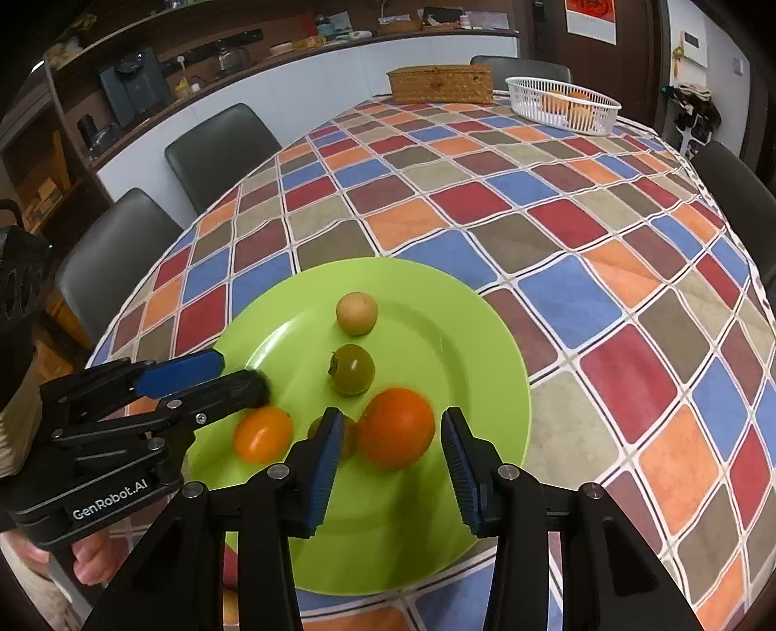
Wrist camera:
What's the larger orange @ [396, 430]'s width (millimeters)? around 34 mm
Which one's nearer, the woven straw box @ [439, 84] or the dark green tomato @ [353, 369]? the dark green tomato
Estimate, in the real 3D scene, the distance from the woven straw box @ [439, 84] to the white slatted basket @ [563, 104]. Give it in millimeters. around 307 mm
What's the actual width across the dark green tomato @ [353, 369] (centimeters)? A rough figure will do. around 3 cm
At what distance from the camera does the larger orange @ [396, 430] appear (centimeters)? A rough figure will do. around 12 cm
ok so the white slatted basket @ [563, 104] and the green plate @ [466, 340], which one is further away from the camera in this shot the white slatted basket
